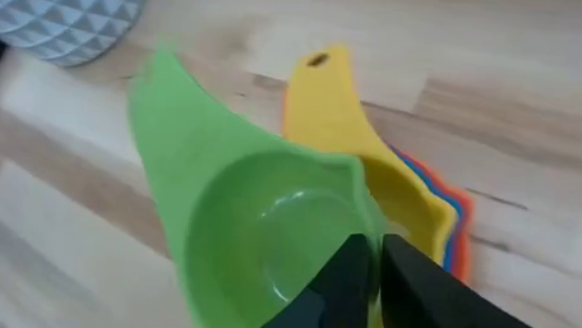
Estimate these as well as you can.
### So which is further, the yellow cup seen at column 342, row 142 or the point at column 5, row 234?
The point at column 5, row 234

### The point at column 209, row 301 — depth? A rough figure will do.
Approx. 13 cm

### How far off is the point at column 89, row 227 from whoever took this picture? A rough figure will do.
Approx. 30 cm

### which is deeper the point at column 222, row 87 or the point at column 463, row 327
The point at column 222, row 87

